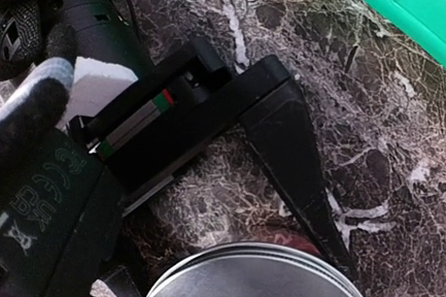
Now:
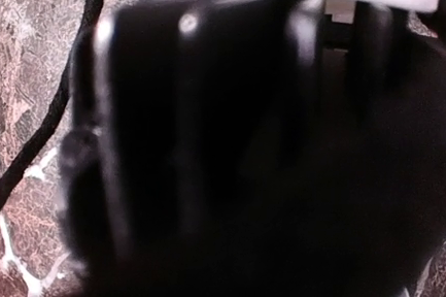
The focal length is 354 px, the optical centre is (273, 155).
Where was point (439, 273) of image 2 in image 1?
[362, 258]
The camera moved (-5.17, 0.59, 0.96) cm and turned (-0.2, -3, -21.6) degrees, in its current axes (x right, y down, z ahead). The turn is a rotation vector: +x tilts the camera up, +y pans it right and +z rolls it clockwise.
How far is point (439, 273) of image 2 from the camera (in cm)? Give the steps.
Match in image 1: (362, 258)
Lens distortion: too large to triangulate
Depth ~ 15.7 cm
